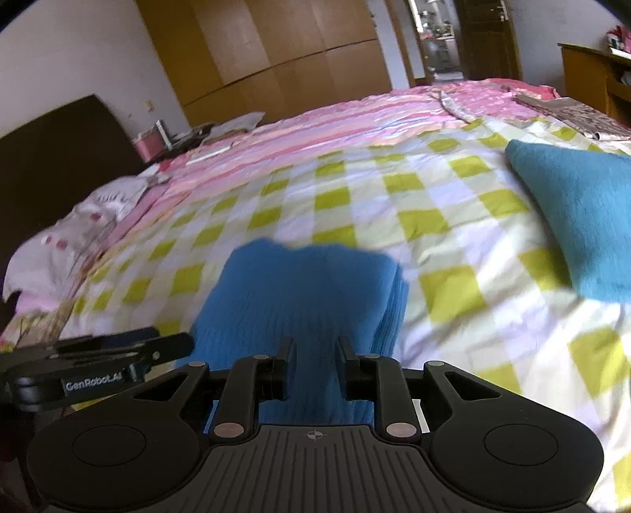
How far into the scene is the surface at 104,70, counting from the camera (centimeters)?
That's 115.3 cm.
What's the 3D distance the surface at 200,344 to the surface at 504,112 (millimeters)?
It comes to 863 mm.
